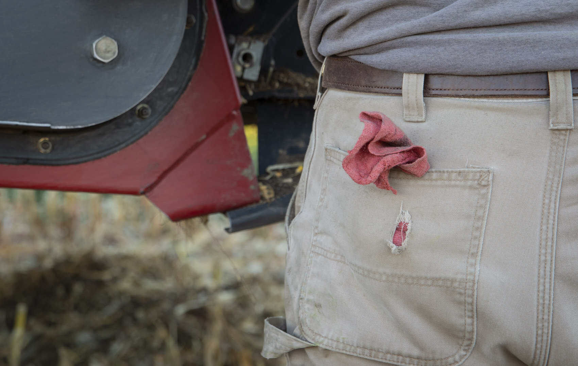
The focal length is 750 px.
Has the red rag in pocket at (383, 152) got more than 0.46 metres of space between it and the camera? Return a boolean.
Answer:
True
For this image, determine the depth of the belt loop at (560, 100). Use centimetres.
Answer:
Roughly 78.7 centimetres from the viewpoint.
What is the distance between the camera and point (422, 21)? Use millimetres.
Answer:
I'd say 819 millimetres.
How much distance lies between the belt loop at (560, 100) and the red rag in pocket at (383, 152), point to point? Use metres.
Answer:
About 0.192 metres apart.
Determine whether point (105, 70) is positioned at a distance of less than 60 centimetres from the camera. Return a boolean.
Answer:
False
